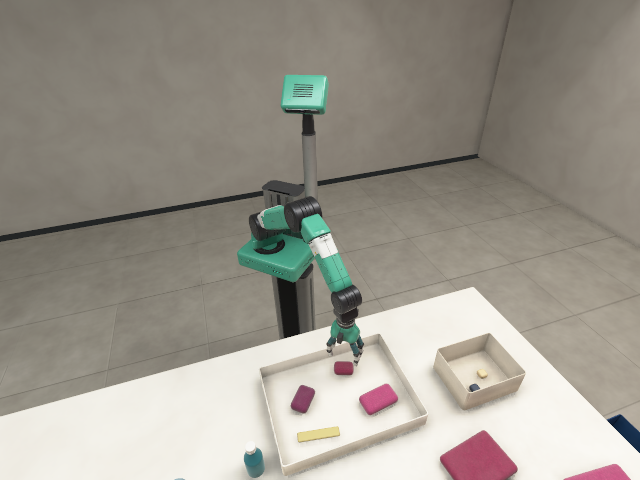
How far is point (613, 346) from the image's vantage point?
233.9 cm

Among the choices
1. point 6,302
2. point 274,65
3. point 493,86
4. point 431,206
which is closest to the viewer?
point 6,302

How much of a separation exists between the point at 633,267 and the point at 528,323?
1207 mm

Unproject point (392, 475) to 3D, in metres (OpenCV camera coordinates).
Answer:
(0.204, 0.663, 1.056)

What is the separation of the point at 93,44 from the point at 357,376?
10.698 ft

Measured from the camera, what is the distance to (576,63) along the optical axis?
3.33 m

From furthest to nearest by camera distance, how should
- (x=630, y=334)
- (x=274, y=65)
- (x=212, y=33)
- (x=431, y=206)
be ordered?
(x=431, y=206), (x=274, y=65), (x=212, y=33), (x=630, y=334)

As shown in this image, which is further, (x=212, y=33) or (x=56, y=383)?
(x=212, y=33)

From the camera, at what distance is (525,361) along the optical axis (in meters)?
1.35

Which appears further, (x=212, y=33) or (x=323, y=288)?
(x=212, y=33)

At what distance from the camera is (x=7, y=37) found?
9.169 ft

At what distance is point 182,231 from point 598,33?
3.97 metres

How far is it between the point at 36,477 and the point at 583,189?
13.925ft

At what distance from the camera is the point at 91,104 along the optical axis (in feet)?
10.49

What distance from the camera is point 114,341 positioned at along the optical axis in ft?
8.09

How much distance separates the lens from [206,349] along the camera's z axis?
7.856 ft

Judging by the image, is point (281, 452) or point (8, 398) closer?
point (281, 452)

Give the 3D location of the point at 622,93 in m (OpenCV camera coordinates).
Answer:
(2.442, -1.182, 3.027)

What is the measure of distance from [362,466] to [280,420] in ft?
0.93

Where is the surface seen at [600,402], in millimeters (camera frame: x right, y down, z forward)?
(1526, 884, 2040)

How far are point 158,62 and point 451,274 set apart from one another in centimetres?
299.7

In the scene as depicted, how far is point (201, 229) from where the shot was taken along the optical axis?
354.1 cm

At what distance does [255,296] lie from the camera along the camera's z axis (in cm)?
278.1
